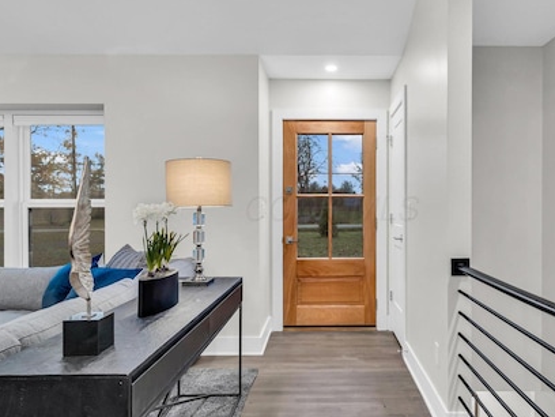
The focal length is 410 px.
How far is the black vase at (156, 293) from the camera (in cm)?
165.8
